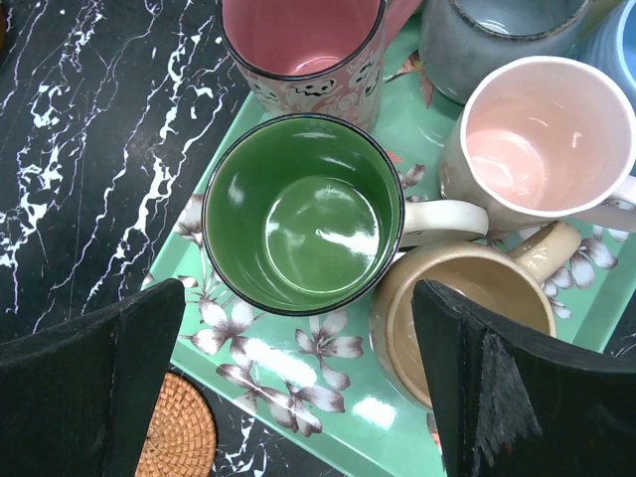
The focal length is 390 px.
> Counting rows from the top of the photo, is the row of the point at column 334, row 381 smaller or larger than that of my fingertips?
The row number is larger for the point at column 334, row 381.
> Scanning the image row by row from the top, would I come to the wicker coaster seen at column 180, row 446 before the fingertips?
No.
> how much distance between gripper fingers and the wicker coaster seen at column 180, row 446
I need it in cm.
I estimate 22.6 centimetres.
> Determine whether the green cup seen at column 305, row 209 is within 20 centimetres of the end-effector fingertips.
yes
